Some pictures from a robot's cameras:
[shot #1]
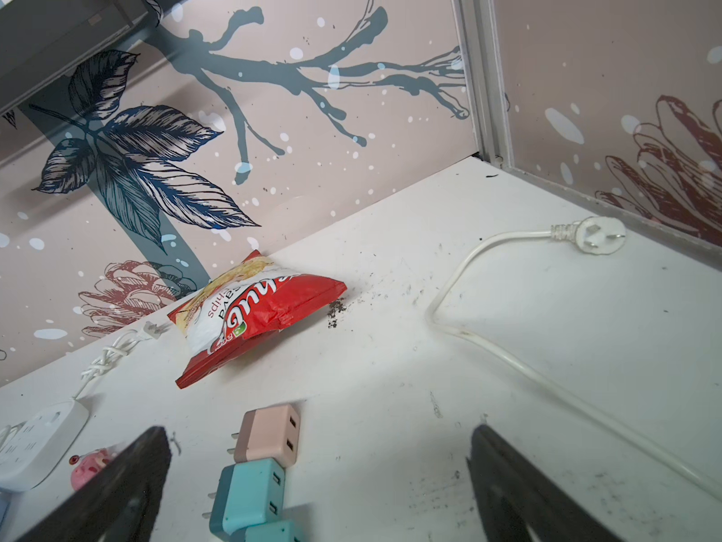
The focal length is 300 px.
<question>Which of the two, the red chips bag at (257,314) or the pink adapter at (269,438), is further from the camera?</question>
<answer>The red chips bag.</answer>
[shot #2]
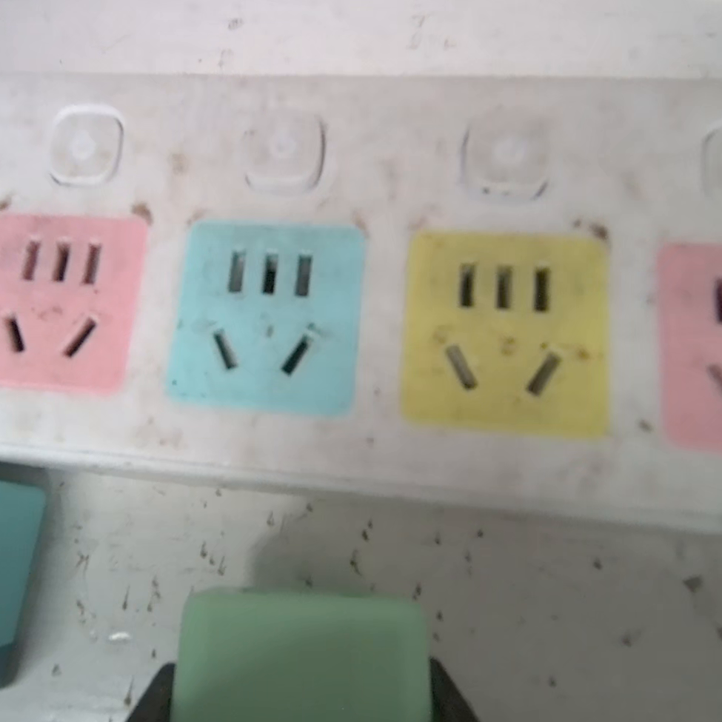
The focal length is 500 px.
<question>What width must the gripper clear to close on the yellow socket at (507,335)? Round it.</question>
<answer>Approx. 0.03 m.</answer>
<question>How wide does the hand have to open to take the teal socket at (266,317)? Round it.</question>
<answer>Approx. 0.03 m.</answer>
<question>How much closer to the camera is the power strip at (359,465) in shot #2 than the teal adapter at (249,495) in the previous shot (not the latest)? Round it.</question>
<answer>0.13 m.</answer>
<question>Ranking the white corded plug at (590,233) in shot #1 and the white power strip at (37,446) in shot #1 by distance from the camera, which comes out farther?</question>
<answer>The white power strip.</answer>
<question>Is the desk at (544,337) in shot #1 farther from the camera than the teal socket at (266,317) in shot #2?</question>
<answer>Yes.</answer>
